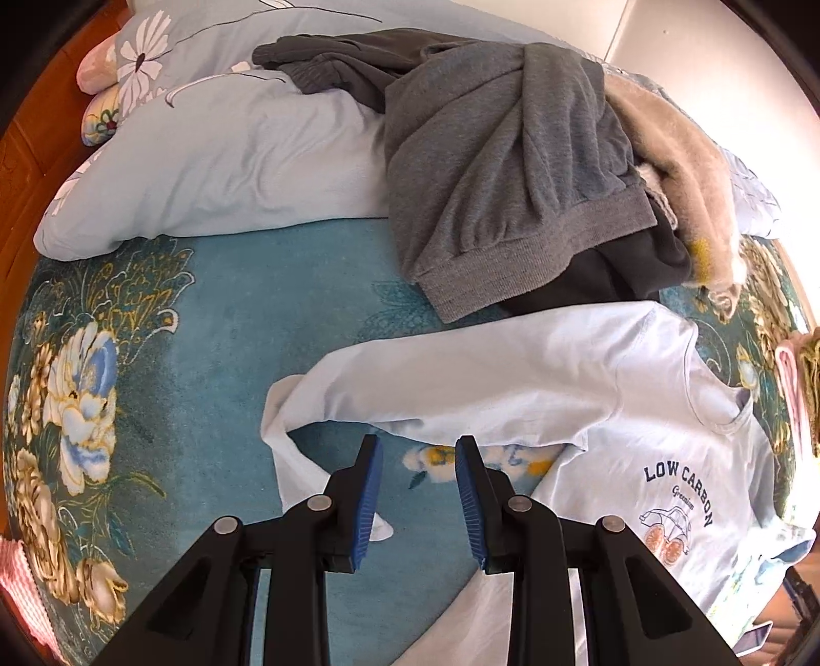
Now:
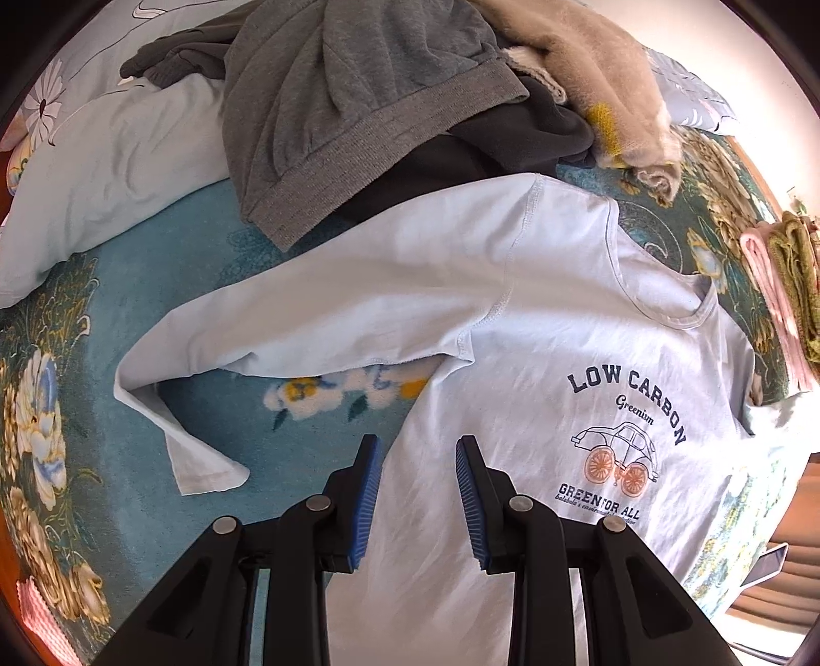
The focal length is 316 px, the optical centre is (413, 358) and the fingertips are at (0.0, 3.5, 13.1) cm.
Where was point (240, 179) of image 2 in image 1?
[406, 233]
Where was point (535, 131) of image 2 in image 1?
[656, 260]
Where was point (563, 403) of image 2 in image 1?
[639, 489]
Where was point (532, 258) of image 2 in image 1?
[634, 369]
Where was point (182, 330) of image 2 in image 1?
[329, 376]
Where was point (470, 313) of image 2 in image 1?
[598, 416]
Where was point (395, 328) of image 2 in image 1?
[538, 417]
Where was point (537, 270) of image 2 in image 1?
[637, 380]
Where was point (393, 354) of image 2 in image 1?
[534, 439]
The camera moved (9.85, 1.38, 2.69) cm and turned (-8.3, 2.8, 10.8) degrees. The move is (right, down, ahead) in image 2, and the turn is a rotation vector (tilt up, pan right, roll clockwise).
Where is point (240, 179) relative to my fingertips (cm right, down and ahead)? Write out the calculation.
Same point in image 1: (406, 233)
Lens distortion: too large to triangulate
Estimated depth ≈ 18.9 cm
Right of the camera ≈ -13.5 cm
Down from the camera ≈ -13.9 cm
From the fingertips = (right, down, depth) − fingertips = (-13.5, -13.9, 18.9) − (0.0, 3.5, 13.1) = (-13.5, -17.4, 5.8) cm
Would closing now pinch that exact spot? no
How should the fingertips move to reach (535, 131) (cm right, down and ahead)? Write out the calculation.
Same point in image 1: (656, 260)
Lens distortion: too large to triangulate
Estimated depth ≈ 18.4 cm
Right of the camera ≈ 9.4 cm
Down from the camera ≈ -17.6 cm
From the fingertips = (right, down, depth) − fingertips = (9.4, -17.6, 18.4) − (0.0, 3.5, 13.1) = (9.4, -21.1, 5.3) cm
Would closing now pinch that exact spot? no
